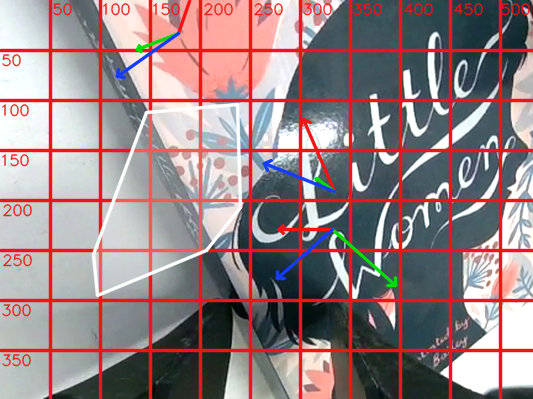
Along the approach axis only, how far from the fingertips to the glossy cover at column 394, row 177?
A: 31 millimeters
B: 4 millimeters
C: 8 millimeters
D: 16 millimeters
A
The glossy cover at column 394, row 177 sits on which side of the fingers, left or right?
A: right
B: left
A
